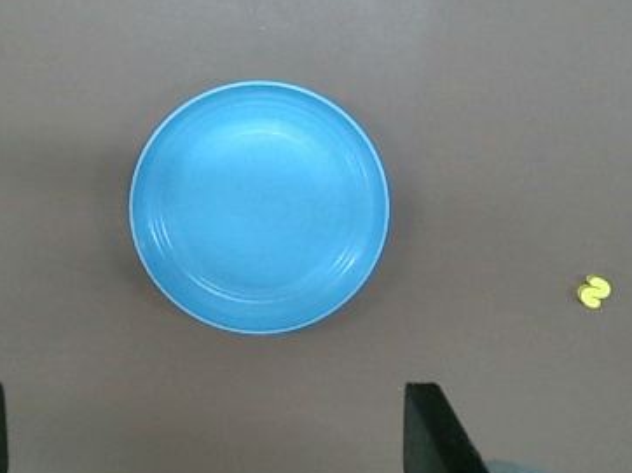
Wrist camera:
Find the true width of the blue plate.
=> roughly 20 cm
